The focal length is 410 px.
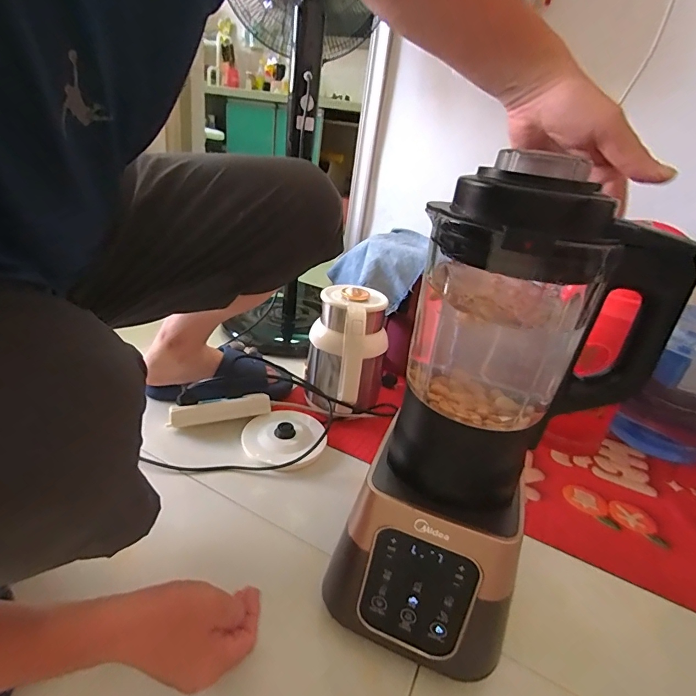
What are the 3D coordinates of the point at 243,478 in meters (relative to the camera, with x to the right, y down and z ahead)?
(-0.165, 0.206, 0.647)

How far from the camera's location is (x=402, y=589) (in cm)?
40.3

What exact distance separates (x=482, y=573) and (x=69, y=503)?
334 millimetres

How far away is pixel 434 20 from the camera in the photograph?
0.361 metres

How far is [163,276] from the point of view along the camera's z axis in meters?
0.526

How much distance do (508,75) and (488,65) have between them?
20 mm

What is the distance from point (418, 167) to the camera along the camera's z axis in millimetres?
1093

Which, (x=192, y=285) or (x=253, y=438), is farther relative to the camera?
(x=253, y=438)

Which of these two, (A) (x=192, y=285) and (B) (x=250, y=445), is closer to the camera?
(A) (x=192, y=285)

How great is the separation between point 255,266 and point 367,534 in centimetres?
38.3

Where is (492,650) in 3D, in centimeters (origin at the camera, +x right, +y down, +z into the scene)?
(14.1, 29.5, 40.1)

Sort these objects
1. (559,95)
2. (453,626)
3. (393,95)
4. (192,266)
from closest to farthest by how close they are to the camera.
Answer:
1. (559,95)
2. (453,626)
3. (192,266)
4. (393,95)

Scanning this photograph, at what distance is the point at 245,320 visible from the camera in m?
1.241

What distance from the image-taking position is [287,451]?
0.698 m

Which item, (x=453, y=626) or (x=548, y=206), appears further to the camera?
(x=453, y=626)

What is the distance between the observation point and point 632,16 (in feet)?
2.806

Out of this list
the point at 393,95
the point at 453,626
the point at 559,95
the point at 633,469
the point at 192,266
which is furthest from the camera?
the point at 393,95

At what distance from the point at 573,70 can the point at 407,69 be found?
31.27 inches

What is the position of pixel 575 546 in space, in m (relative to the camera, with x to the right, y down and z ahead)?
(0.330, 0.287, 0.595)

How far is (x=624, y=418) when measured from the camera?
894 millimetres

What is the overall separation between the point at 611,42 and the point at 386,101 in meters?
0.508

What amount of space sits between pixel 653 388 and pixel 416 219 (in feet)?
2.254

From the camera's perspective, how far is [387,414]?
2.435ft
